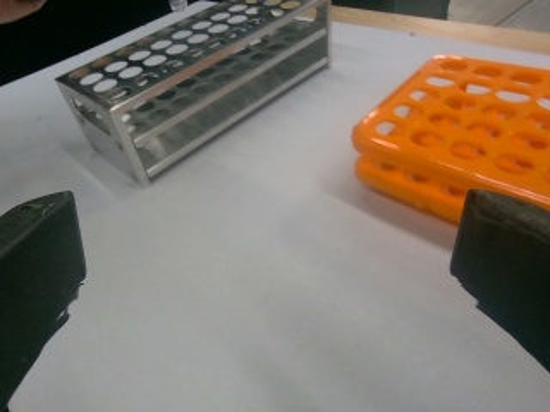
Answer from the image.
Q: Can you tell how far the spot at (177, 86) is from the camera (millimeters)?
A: 301mm
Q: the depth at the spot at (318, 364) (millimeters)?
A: 184mm
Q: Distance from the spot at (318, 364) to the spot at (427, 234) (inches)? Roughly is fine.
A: 4in
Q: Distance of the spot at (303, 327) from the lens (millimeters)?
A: 199mm
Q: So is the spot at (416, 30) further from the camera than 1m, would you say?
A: no
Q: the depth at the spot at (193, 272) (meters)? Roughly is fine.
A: 0.23m
